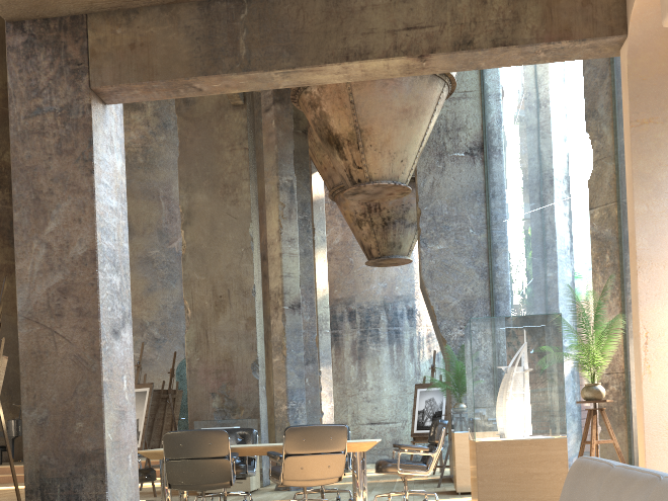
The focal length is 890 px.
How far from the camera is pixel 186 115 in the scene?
1387cm

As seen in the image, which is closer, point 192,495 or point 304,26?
point 304,26

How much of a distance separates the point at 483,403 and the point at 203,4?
57.4 m

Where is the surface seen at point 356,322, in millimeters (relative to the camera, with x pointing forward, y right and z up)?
(19540, 500, -1560)

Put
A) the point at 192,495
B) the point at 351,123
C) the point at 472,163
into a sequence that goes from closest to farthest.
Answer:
the point at 351,123, the point at 192,495, the point at 472,163

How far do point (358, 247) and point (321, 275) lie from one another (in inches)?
112

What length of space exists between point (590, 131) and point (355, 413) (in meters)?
10.1

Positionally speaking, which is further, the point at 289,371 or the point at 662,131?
the point at 289,371

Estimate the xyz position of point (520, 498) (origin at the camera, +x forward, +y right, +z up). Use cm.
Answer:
(573, 124, -162)

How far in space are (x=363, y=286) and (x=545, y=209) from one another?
9.57 metres

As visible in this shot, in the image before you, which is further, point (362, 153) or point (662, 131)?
point (362, 153)

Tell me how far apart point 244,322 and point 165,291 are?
764 centimetres

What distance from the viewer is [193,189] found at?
13.7 metres

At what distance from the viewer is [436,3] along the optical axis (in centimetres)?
641

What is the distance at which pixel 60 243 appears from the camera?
636 centimetres

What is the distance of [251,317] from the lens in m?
13.2

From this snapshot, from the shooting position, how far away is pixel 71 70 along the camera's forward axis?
6.59 meters

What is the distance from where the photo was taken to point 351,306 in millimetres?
19615

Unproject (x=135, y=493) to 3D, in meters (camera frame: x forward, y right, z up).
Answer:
(6.58, -1.53, -1.84)

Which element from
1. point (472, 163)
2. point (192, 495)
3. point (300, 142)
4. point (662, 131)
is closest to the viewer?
point (662, 131)

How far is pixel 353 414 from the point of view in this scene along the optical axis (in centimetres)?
1917

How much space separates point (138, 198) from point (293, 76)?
48.3 feet

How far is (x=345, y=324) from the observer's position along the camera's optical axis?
19574 mm
